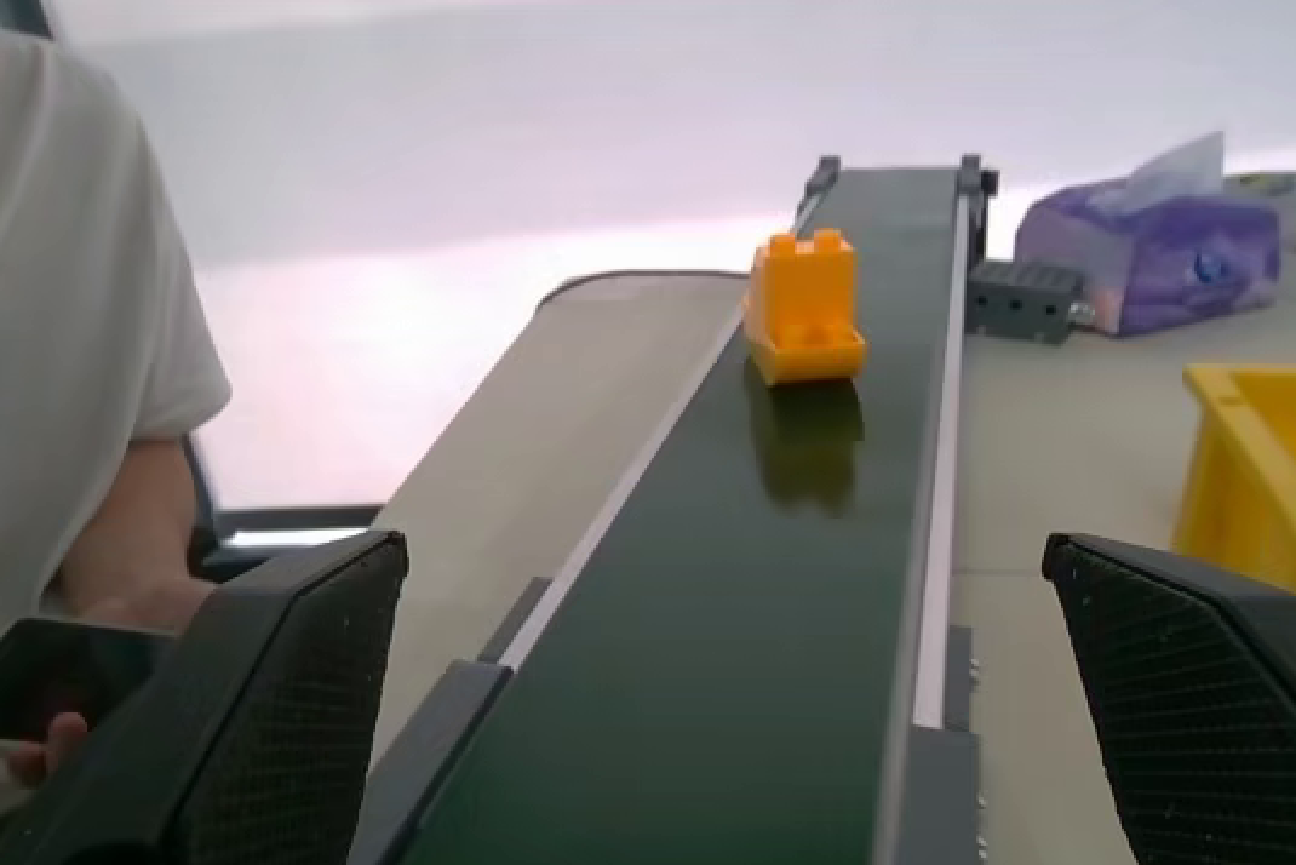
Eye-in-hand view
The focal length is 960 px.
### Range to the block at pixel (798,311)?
It's 0.34 metres away.

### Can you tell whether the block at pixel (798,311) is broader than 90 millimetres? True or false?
false

